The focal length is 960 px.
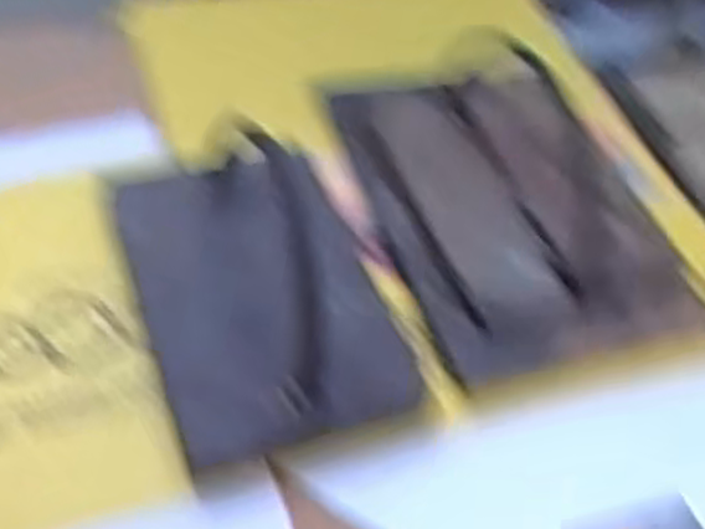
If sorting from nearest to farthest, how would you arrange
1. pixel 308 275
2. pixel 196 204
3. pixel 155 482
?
pixel 155 482 → pixel 308 275 → pixel 196 204

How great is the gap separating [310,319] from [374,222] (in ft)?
0.474

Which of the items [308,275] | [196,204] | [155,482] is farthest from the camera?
[196,204]

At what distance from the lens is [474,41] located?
2.610 ft

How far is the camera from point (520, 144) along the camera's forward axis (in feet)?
2.352

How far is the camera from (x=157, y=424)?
583mm

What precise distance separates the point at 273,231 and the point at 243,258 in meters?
0.032

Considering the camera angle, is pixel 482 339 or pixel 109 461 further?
pixel 482 339

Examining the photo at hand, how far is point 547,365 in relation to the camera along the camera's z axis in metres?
0.647

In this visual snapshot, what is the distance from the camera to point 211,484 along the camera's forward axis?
557mm

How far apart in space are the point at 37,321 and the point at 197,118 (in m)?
0.509

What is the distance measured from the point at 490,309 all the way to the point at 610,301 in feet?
0.259

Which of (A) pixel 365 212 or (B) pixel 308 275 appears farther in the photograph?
(A) pixel 365 212

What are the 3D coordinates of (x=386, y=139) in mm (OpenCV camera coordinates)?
(25, -92, 706)

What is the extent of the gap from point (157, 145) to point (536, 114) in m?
0.293

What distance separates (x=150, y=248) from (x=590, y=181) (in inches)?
12.61

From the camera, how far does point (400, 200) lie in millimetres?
728

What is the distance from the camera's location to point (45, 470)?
56.6 cm

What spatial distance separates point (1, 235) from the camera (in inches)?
27.01

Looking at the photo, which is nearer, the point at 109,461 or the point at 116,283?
the point at 109,461

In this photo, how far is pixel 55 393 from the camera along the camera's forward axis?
0.589 meters

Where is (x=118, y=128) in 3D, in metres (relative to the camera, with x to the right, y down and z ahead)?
(-0.189, -0.110, 0.767)

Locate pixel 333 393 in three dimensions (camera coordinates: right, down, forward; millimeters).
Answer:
(-12, 78, 579)
